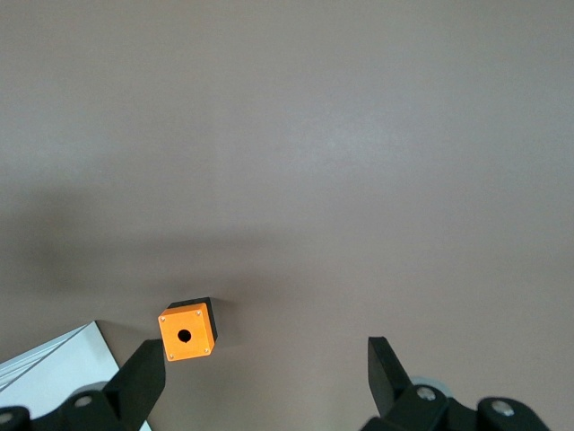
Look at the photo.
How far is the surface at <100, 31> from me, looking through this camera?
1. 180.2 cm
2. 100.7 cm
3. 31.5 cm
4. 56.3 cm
4
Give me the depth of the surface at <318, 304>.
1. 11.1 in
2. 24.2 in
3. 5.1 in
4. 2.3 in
2
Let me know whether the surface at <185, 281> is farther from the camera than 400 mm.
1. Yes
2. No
1
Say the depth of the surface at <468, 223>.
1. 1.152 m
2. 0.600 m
2
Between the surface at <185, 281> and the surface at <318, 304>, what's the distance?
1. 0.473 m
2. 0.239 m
2
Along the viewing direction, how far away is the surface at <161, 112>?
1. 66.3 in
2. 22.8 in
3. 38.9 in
2
